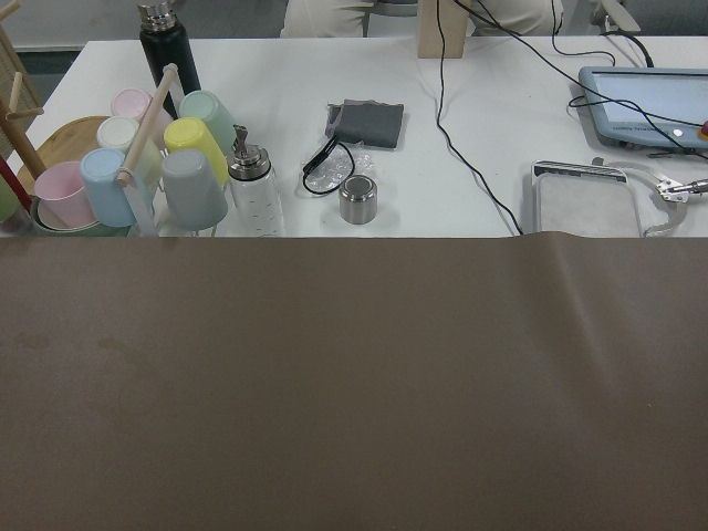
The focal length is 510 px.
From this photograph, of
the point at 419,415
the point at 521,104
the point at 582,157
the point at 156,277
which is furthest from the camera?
the point at 521,104

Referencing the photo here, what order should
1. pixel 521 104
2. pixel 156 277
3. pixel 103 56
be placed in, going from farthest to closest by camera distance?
pixel 103 56, pixel 521 104, pixel 156 277

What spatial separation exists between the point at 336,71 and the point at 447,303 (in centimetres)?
67.1

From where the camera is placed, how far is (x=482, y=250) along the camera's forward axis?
0.604 metres

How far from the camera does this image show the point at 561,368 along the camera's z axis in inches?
19.93

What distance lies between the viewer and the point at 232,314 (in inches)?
21.71

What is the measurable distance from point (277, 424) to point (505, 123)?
2.293 ft

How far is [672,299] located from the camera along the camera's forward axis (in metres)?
0.556

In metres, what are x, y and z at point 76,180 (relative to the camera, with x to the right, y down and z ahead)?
(-0.376, -0.119, 0.696)

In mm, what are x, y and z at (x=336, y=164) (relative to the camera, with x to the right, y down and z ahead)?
(-30, -173, 856)

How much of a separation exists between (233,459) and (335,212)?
428mm

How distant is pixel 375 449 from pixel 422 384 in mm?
78

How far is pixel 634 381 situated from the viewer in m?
0.497

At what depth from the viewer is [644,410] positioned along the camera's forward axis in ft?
1.568

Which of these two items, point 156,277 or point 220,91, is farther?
point 220,91

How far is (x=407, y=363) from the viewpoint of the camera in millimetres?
513

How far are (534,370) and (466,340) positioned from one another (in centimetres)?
7.1

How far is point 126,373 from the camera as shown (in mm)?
510

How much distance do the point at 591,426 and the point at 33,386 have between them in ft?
1.747

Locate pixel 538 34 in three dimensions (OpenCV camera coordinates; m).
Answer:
(0.422, -0.539, 1.183)

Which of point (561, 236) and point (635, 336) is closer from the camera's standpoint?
point (635, 336)

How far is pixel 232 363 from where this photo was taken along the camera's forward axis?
51.6 cm

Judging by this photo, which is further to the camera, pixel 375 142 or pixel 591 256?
pixel 375 142
